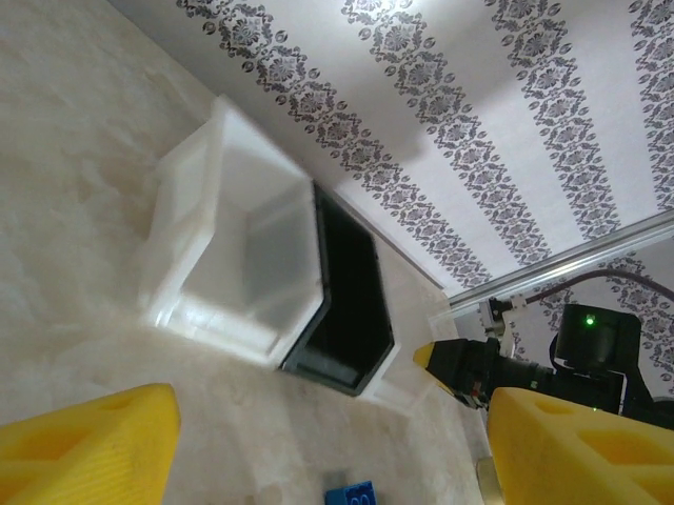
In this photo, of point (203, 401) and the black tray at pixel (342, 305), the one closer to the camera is point (203, 401).
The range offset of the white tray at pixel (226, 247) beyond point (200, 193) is 11.2 cm.
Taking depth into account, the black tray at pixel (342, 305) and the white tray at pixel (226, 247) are 12.1 cm apart.
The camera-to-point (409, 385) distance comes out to 47.9 cm.
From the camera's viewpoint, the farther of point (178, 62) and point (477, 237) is point (477, 237).
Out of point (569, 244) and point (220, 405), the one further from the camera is point (569, 244).
